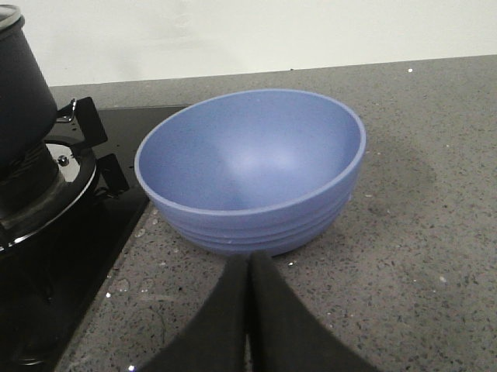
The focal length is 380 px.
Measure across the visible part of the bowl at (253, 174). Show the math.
Real span ≈ 13.2 cm
Edges: (134, 167), (357, 174)
Span in the image = √((357 − 134)² + (174 − 167)²) = 223 px
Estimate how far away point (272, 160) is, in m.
0.319
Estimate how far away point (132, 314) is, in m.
0.240
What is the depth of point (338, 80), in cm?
47.3
